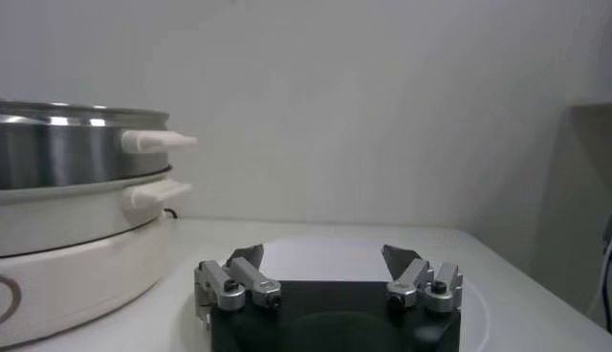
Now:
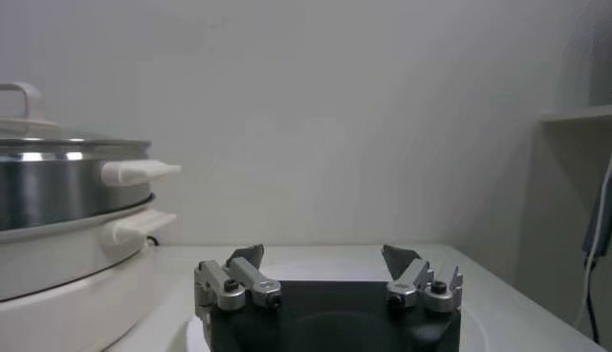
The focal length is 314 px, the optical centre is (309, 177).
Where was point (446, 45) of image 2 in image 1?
[470, 24]
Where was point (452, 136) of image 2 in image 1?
[472, 119]
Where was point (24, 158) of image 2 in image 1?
[52, 122]
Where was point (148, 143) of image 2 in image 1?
[167, 115]
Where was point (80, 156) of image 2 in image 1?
[103, 123]
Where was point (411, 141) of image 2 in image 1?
[429, 123]
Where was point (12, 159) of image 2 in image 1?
[41, 122]
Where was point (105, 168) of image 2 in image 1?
[125, 136]
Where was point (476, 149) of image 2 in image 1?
[496, 134]
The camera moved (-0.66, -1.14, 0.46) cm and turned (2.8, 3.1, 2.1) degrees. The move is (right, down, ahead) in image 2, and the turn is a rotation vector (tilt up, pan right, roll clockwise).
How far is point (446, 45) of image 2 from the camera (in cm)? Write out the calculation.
Same point in image 1: (470, 24)
Lens distortion: small
Corrected for the turn = (470, 24) rotated by (-2.8, -3.1, -2.1) degrees = (441, 41)
Parallax in x = 441 - 446 = -5 px, too small to triangulate
Depth ≈ 65.0 cm
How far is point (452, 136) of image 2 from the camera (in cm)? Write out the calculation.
Same point in image 1: (472, 119)
Lens distortion: small
Corrected for the turn = (472, 119) rotated by (-2.8, -3.1, -2.1) degrees = (448, 131)
Parallax in y = 131 - 136 = -5 px, too small to triangulate
Depth ≈ 67.6 cm
